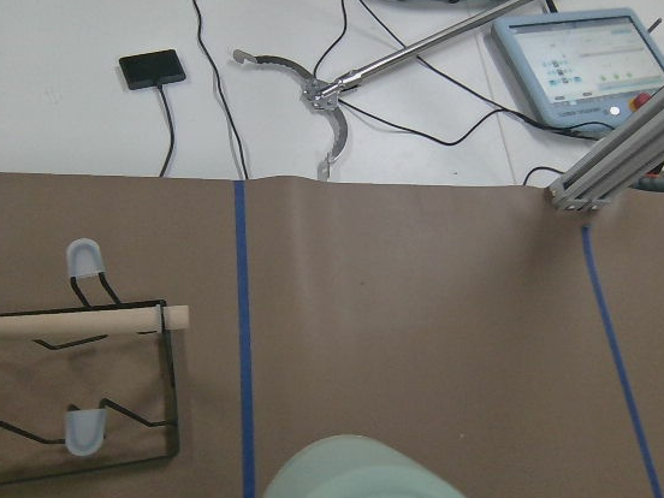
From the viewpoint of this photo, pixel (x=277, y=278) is 57.1 cm away.
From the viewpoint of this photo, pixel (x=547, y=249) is 69.5 cm away.
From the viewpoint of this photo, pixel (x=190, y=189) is 58.3 cm away.
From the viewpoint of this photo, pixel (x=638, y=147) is 53.9 cm away.
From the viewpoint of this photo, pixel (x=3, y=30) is 71.0 cm away.
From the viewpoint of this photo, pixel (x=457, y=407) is 57.4 cm away.
